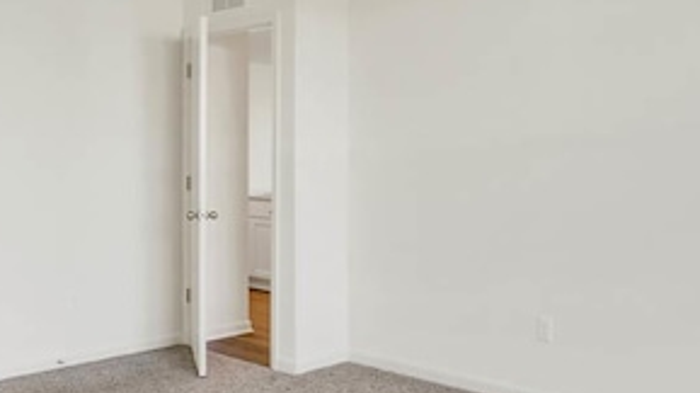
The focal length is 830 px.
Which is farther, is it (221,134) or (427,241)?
(221,134)

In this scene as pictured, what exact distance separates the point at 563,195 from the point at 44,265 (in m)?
3.01

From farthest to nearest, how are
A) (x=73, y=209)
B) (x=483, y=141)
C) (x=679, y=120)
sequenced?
(x=73, y=209)
(x=483, y=141)
(x=679, y=120)

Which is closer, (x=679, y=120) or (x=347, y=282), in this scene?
(x=679, y=120)

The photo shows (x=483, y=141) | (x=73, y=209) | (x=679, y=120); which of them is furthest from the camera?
(x=73, y=209)

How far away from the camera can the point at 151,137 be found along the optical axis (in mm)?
5452

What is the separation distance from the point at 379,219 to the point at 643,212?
1666 millimetres

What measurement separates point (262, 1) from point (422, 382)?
2.35 meters

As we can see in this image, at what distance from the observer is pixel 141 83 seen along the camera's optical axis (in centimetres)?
538

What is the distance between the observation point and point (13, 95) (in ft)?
15.9

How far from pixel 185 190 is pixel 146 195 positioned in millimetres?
255

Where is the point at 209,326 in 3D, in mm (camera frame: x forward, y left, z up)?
(5674, 912, -858)

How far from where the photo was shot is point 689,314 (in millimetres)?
3424

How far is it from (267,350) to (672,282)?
2.72m

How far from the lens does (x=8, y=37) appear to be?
4825mm

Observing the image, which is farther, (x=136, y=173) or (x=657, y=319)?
(x=136, y=173)

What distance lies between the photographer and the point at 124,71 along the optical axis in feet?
17.4

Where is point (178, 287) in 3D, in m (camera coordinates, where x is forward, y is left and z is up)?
(5.61, 1.10, -0.59)

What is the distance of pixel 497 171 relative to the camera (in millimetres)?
4164

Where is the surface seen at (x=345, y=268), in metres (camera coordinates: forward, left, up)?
(4.96, 0.02, -0.42)

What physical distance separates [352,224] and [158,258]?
1383mm

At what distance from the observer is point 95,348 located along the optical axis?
5.24 metres

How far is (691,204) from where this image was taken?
3.40 meters
